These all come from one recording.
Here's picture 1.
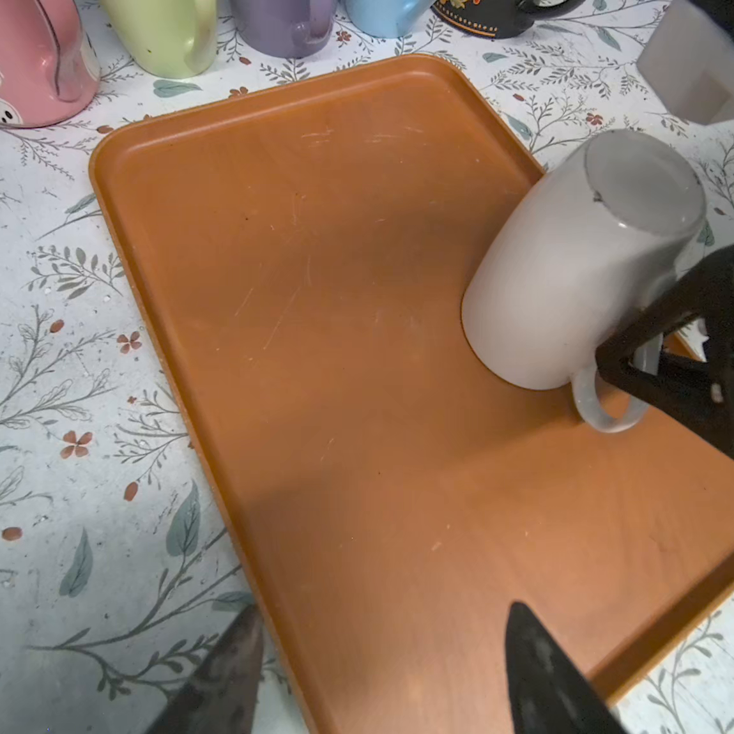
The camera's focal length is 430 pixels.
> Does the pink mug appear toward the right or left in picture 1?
Left
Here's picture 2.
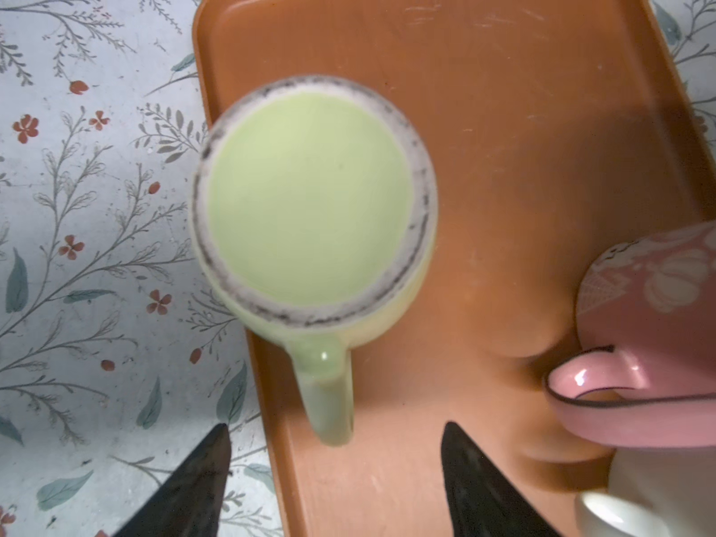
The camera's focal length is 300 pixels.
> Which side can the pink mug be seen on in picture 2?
Right
